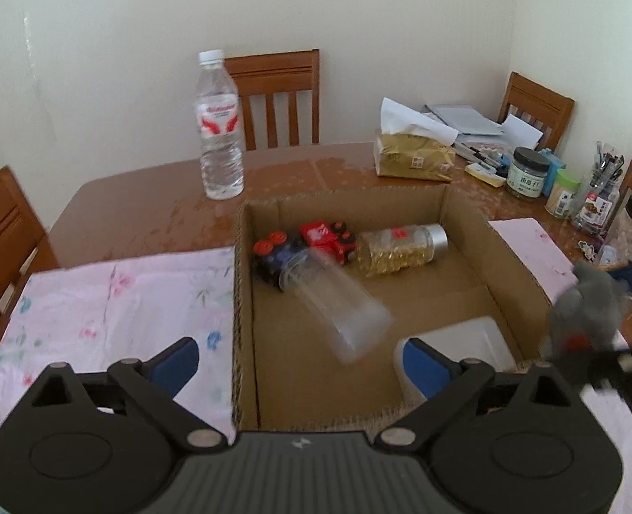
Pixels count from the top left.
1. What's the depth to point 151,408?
The depth is 7 cm.
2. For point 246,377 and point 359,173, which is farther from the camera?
point 359,173
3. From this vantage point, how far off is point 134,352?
The camera is 27 cm from point 134,352.
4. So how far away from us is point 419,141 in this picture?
The camera is 51 cm from point 419,141.
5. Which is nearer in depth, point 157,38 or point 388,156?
Point 388,156 is closer to the camera.
